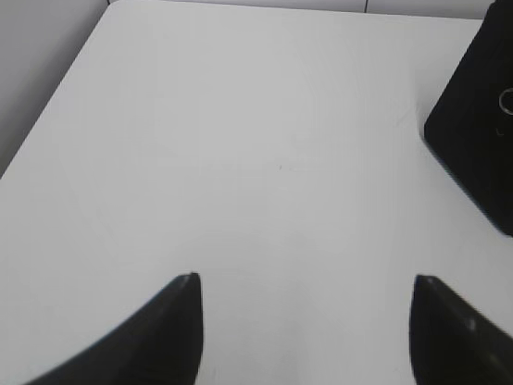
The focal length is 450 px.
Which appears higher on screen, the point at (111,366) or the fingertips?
In the picture, the fingertips appear higher than the point at (111,366).
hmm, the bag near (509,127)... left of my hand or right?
Right, that's it.
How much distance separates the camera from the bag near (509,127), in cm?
The camera is 40.5 cm from the bag near (509,127).
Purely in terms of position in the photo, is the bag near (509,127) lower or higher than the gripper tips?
The bag near (509,127) is higher in the photo.
